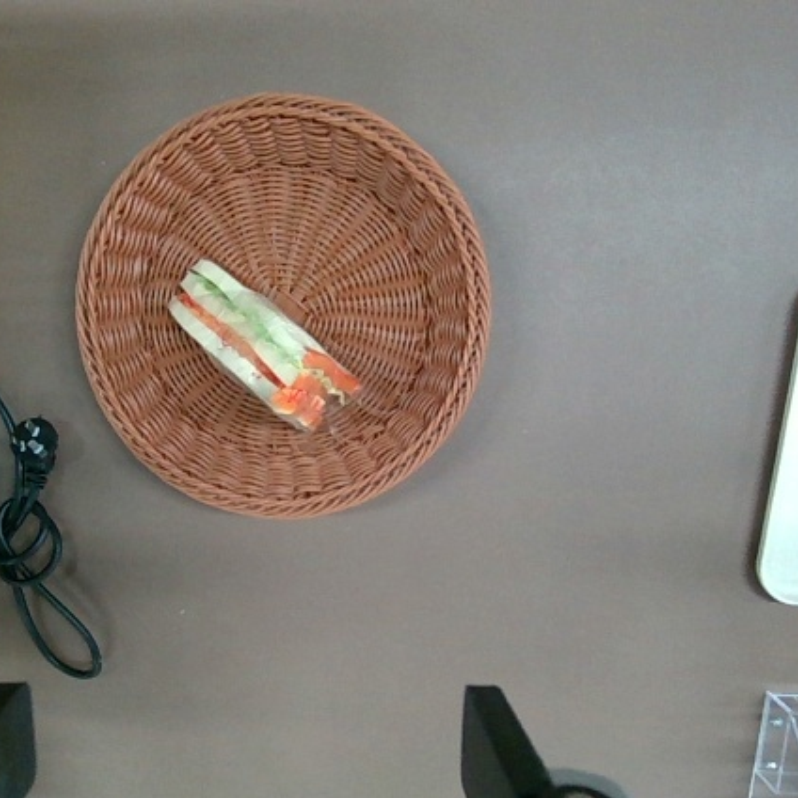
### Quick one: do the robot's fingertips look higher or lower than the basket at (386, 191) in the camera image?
Lower

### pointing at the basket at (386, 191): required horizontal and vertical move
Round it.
Right 3 inches; up 7 inches

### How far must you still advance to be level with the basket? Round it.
Roughly 15 inches

